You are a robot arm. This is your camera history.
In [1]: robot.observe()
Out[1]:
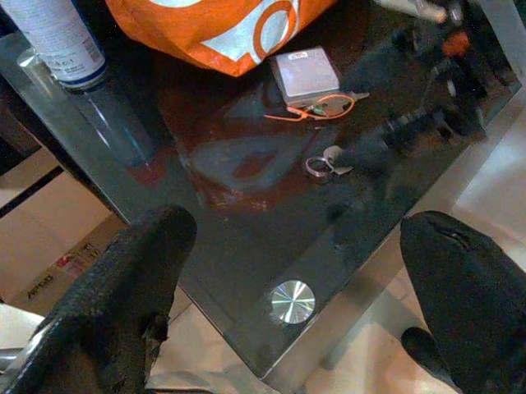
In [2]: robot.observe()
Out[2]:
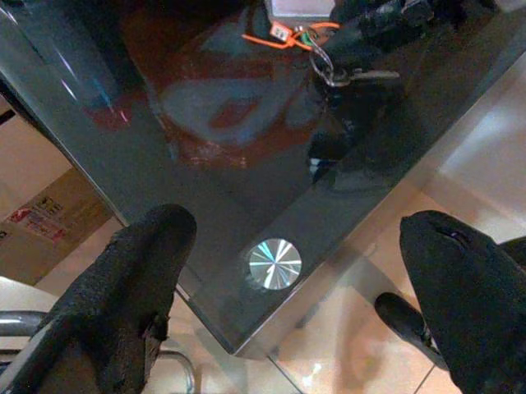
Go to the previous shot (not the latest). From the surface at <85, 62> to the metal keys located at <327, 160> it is 28.9 centimetres.
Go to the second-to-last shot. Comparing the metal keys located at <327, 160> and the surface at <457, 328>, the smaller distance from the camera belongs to the surface at <457, 328>.
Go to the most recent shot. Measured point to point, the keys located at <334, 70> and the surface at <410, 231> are 18.4 centimetres apart.
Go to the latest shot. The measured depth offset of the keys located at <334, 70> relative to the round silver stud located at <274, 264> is 5.4 centimetres.
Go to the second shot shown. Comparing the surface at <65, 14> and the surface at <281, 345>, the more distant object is the surface at <281, 345>.
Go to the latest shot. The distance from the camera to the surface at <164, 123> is 23.9 centimetres.
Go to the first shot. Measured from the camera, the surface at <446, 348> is 7.7 centimetres away.
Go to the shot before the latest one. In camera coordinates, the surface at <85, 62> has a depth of 36.7 centimetres.
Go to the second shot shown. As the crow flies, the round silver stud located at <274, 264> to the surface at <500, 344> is 13.7 centimetres.
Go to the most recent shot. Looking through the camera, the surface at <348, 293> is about 75.1 centimetres away.
